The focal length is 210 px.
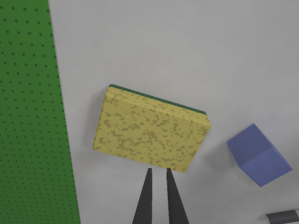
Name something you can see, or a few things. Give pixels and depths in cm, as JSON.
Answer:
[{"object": "battery", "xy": [283, 217], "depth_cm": 27.5}, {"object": "block", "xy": [257, 155], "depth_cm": 18.7}, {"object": "sponge", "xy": [149, 129], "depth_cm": 19.3}]

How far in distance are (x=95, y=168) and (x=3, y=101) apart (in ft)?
4.299

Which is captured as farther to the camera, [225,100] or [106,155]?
[106,155]

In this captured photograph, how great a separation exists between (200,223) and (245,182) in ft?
0.319

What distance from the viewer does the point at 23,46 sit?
1.100 meters

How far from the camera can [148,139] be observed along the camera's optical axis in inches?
7.82

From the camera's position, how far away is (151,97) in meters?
0.200

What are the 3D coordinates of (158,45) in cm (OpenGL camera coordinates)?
(0.8, 5.8, -18.0)

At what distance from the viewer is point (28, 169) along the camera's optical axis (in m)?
1.535

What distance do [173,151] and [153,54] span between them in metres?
0.094

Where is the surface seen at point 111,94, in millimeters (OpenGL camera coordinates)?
(-33, 15, -179)

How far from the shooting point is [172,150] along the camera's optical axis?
0.205 m

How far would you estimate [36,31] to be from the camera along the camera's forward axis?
1.064 meters

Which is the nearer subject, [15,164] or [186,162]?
[186,162]

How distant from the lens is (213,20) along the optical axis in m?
0.170

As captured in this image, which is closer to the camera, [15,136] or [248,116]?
[248,116]

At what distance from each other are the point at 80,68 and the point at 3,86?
4.243 ft

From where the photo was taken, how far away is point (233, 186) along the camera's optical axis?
264 mm
